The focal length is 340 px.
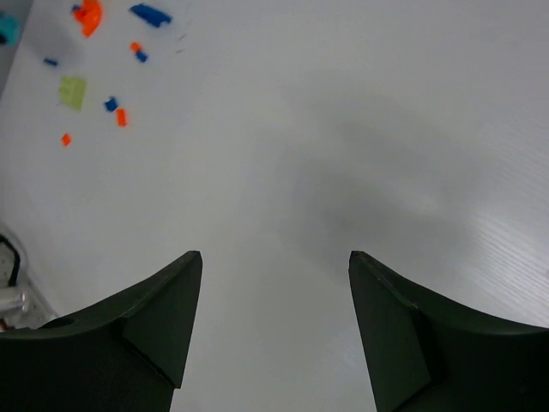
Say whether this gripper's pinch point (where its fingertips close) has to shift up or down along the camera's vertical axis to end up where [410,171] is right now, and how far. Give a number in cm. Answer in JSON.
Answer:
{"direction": "up", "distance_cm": 5.8}

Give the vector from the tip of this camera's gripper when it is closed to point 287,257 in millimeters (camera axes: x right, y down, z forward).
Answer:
(10, 30, 220)

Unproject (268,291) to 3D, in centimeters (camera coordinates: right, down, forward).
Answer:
(-1.3, 9.1, 37.9)

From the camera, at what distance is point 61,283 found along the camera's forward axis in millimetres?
546

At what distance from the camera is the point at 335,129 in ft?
1.132

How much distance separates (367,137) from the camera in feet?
1.087

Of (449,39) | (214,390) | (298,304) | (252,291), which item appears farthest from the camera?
(214,390)

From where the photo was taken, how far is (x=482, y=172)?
0.947 feet

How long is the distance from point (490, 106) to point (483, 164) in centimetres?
5.0

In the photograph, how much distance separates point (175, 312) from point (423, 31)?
0.326m

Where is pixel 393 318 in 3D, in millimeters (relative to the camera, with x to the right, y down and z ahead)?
(32, 30, 94)

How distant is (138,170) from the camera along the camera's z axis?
1.535 ft

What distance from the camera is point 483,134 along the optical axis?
288 mm

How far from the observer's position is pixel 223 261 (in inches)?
15.99

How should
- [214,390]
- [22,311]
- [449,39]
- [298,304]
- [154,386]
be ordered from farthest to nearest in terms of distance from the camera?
[22,311] > [214,390] > [298,304] > [449,39] > [154,386]

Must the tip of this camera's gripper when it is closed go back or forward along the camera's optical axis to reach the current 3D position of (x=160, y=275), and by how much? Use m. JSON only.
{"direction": "back", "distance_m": 0.037}

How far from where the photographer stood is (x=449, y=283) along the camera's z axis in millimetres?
300

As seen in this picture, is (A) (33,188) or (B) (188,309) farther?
(A) (33,188)

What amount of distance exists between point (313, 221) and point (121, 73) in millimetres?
361

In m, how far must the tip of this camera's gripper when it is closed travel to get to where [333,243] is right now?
0.206

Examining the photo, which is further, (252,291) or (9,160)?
(9,160)

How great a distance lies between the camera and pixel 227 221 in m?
0.403

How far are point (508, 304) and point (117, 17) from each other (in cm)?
59.6

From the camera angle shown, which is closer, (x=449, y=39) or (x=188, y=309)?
(x=188, y=309)

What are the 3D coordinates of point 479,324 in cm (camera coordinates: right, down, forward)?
(4.1, 2.4, 6.9)

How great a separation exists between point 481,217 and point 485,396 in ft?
0.887

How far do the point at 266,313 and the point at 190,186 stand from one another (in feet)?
0.597
